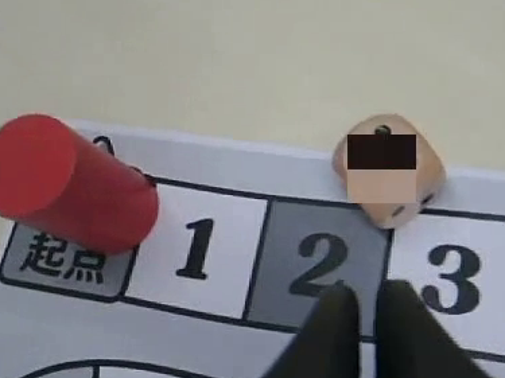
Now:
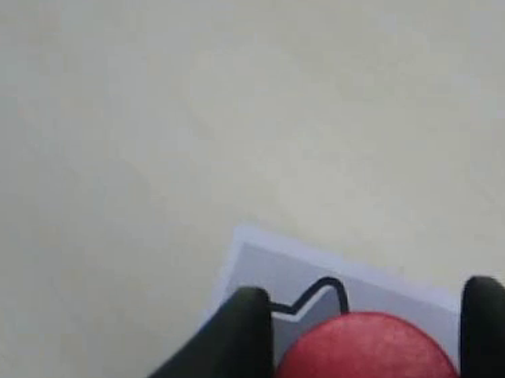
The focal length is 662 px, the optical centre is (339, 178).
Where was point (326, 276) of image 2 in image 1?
[100, 136]
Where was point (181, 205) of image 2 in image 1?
[4, 108]
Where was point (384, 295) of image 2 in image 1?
[134, 137]
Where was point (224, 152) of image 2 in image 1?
[30, 70]
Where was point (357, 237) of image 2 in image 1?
[116, 106]
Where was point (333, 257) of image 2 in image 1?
[102, 121]
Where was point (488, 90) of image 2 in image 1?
out of view
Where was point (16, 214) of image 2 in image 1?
out of view
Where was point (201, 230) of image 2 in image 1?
hidden
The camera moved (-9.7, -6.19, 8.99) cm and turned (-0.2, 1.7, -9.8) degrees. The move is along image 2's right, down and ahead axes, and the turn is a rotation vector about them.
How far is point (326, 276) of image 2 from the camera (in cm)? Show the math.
Match in image 1: (100, 136)
Lens distortion: small
Without the rotation = (100, 136) rotated by (0.2, -1.7, 9.8) degrees = (89, 91)
Shift in x = 89 - 326 = -237 px
Pixels from centre = 89 - 339 = -250 px
Depth = (focal length * move right - pixels from centre * move ahead) / shift = (662 * (-9.7) - (-250) * 8.99) / (-237) = (-6421.4 - (-2247.5)) / (-237) = -4173.9 / (-237) = 17.6 cm
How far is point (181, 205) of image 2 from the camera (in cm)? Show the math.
Match in image 1: (4, 108)
Lens distortion: small
Without the rotation = (4, 108) rotated by (0.2, -1.7, 9.8) degrees = (-4, 46)
Shift in x = -4 - 181 = -185 px
Pixels from centre = -4 - 339 = -343 px
Depth = (focal length * move right - pixels from centre * move ahead) / shift = (662 * (-9.7) - (-343) * 8.99) / (-185) = (-6421.4 - (-3083.57)) / (-185) = -3337.83 / (-185) = 18.0 cm
